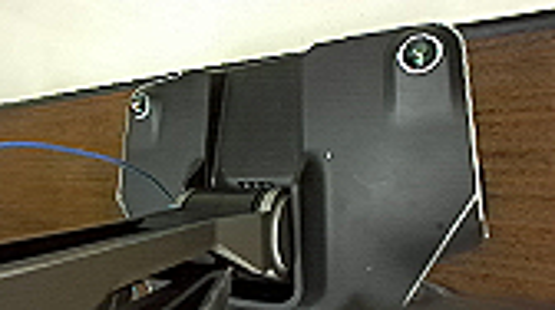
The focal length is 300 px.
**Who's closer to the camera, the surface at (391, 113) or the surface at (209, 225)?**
The surface at (209, 225)

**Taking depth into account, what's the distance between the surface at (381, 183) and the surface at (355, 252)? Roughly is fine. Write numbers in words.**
One hundred three millimetres

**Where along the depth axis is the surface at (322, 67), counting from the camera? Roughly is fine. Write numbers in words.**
Four hundred seventy-six millimetres

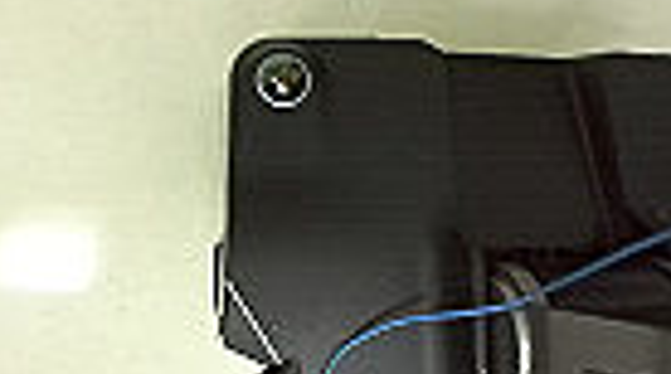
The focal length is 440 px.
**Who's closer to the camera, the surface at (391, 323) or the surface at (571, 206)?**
The surface at (391, 323)

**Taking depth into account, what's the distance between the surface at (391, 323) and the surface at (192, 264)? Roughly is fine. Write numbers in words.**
Four hundred thirty-four millimetres

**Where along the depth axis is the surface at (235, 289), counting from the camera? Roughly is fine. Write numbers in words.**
Four hundred nine millimetres

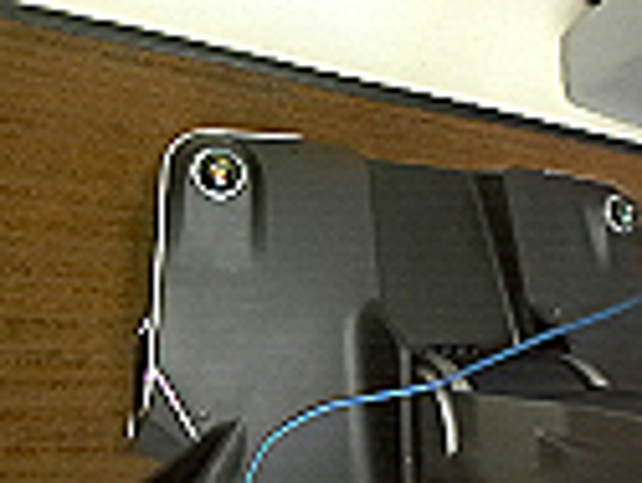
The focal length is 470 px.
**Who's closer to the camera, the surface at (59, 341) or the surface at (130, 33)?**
The surface at (59, 341)

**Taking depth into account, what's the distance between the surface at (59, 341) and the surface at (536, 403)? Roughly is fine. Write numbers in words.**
Five hundred eighty-five millimetres

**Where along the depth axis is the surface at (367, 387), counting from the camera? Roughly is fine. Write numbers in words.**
Four hundred fifty-three millimetres

